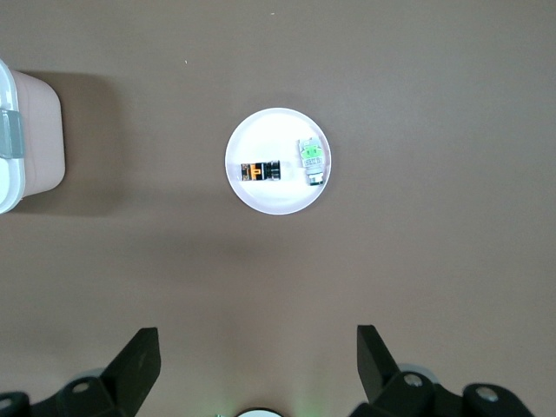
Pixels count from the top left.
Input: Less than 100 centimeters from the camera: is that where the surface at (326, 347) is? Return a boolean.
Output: true
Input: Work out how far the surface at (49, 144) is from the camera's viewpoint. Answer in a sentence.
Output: The camera sees the surface at (49, 144) at a depth of 56.0 centimeters.
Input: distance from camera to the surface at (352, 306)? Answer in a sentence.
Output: From where the picture was taken, the surface at (352, 306) is about 64.3 centimeters away.
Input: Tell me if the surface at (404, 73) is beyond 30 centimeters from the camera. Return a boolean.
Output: true
